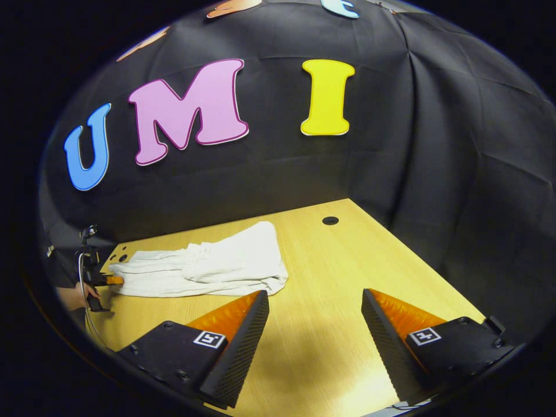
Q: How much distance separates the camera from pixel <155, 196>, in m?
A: That's 0.595 metres.
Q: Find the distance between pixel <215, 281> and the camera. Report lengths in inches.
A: Maybe 16.6 inches.
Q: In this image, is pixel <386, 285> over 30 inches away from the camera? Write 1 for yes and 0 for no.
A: 0
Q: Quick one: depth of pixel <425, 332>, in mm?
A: Estimated at 48 millimetres.
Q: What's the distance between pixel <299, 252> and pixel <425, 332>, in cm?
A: approx 46.1 centimetres
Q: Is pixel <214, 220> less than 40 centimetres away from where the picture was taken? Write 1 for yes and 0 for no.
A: 0
